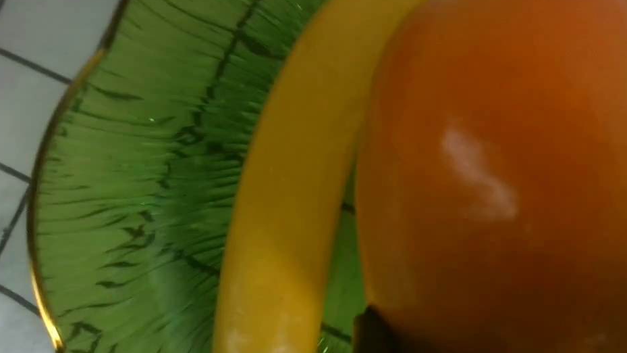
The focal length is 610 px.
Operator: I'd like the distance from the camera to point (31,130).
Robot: 249 mm
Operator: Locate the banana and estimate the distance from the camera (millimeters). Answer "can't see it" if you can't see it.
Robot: (285,229), 167 mm
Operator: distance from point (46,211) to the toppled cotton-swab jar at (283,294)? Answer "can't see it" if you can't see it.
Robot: can't see it
